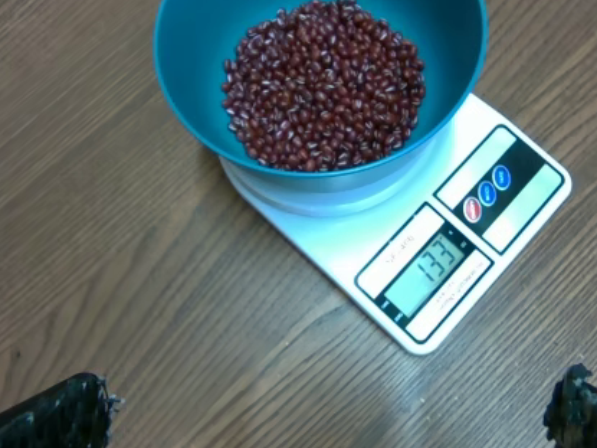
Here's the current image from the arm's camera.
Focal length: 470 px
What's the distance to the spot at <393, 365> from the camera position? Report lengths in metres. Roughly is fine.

0.27

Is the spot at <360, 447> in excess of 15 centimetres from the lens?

yes

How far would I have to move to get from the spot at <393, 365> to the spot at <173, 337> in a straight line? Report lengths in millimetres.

138

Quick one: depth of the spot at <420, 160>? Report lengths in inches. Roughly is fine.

11

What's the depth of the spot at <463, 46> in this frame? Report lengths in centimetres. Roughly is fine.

24

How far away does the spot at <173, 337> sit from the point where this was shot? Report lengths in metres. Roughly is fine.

0.30

